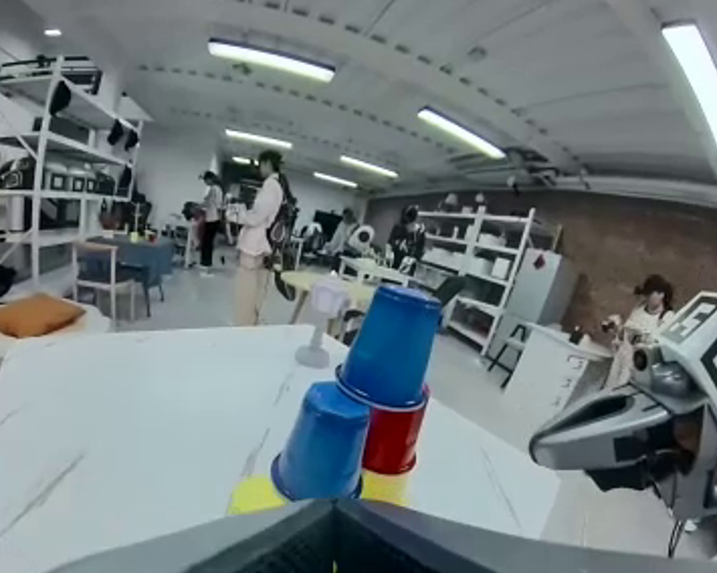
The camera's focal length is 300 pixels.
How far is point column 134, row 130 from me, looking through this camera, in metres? About 2.914 metres.
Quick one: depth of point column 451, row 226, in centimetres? It's about 560.6 centimetres away.
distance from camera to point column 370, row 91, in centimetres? Approximately 374.5 centimetres.
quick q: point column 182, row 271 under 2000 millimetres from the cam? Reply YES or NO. NO
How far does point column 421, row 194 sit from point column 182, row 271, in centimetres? Around 478.8 centimetres.
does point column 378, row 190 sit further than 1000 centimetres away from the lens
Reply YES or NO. NO
